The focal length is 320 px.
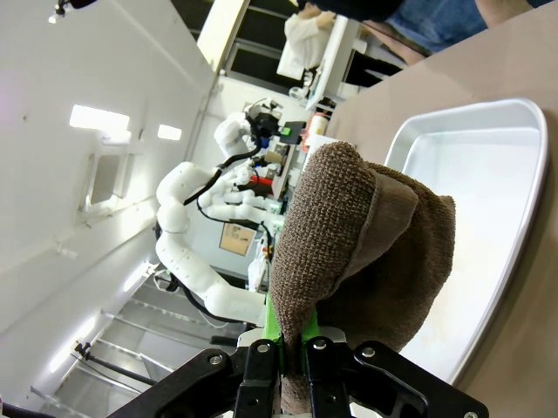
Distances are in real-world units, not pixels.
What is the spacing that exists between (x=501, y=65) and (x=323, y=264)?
34.6cm

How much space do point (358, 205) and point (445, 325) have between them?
0.904ft

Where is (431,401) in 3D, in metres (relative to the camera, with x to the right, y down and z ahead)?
(0.046, 0.053, 0.074)

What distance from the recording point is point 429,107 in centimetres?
49.0

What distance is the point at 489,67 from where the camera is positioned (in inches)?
11.49

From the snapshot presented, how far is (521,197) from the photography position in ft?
0.709

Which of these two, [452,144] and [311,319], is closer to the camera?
[311,319]

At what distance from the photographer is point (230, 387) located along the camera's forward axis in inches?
3.89

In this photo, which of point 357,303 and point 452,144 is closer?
point 357,303

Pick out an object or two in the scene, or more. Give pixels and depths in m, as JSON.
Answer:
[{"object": "cloth", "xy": [357, 261], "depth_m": 0.110}]

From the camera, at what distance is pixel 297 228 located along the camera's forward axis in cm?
10.7

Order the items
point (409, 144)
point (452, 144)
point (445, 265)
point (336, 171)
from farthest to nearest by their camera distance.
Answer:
point (409, 144), point (452, 144), point (445, 265), point (336, 171)

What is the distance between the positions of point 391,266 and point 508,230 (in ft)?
0.605

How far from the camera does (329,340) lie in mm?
109

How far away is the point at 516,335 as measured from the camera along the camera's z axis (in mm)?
181

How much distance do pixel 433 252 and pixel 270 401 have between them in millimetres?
93

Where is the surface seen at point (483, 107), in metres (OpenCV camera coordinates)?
(0.227, -0.120, 0.273)

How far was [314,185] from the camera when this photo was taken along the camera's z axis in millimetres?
104
